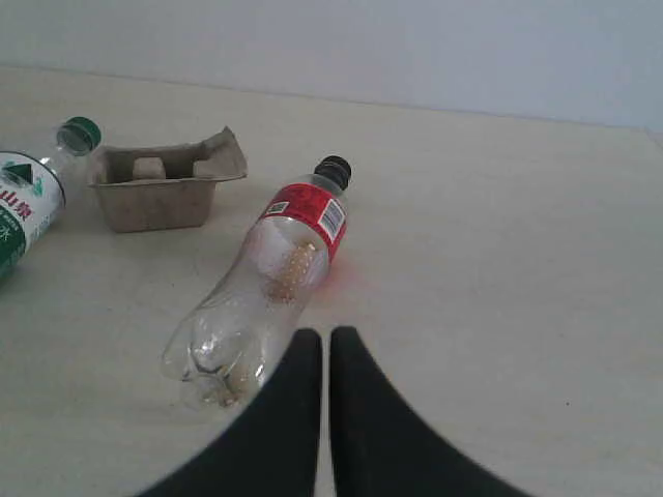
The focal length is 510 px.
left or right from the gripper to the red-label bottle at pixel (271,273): left
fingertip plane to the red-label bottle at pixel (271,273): 19.6 centimeters
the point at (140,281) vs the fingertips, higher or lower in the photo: higher
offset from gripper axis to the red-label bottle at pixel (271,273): left: 3.5 centimeters and down: 7.0 centimeters
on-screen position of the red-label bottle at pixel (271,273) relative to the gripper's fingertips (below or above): above
